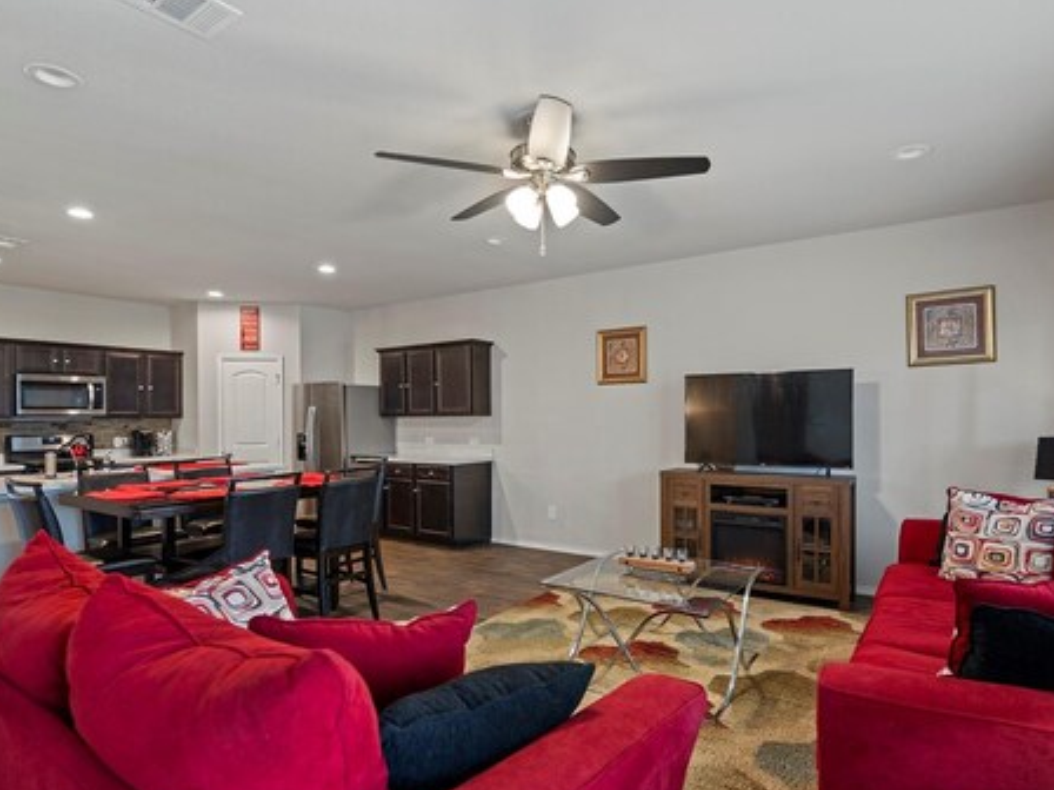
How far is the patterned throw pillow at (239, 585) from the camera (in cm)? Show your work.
Endpoints: (170, 593), (269, 552)
True span ≈ 27.7 cm
Span in pixels = √((269 - 170)² + (593 - 552)²) = 107 px
Focal length ≈ 660 px
Distance = focal length × true span / span in pixels = 660 × 27.7 / 107 = 170.9 cm
